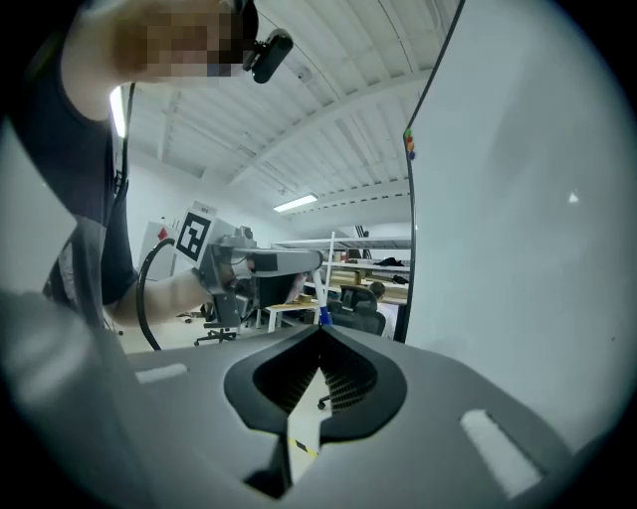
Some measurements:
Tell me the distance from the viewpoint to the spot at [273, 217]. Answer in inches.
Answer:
146.0 in
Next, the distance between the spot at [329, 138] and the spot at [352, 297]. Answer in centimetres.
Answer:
186.8 cm
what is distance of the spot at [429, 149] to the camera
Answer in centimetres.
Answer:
29.1 cm
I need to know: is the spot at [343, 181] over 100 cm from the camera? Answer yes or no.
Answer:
yes
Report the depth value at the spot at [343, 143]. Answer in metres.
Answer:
1.689 m
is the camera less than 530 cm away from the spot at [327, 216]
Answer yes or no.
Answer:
yes
